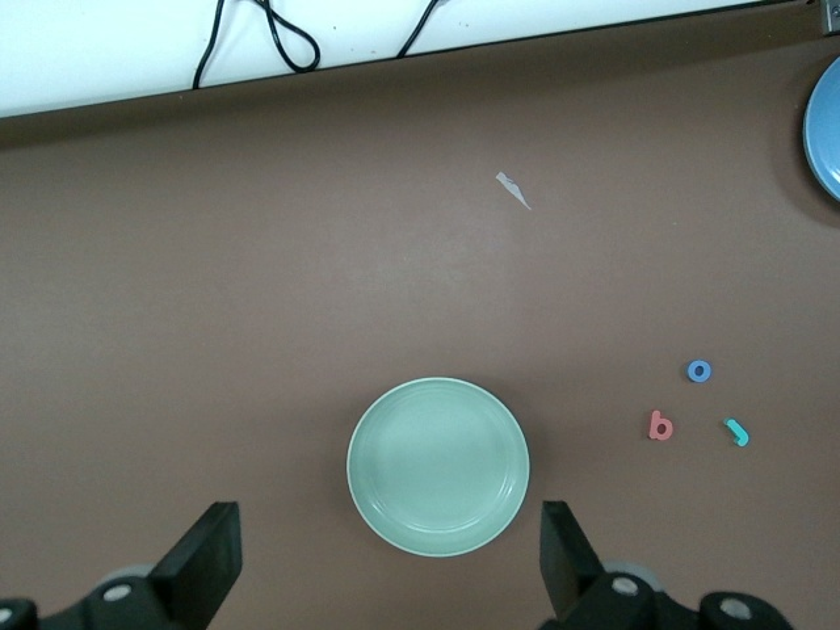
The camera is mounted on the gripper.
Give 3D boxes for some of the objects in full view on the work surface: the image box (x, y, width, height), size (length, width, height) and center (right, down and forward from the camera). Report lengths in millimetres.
- green plate: [346, 378, 183, 178], [194, 189, 20], [20, 168, 564] mm

